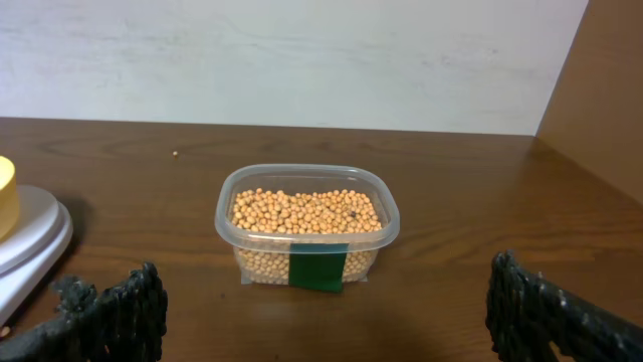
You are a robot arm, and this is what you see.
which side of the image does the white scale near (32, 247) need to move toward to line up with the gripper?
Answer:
right
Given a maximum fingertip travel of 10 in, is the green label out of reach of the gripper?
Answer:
no
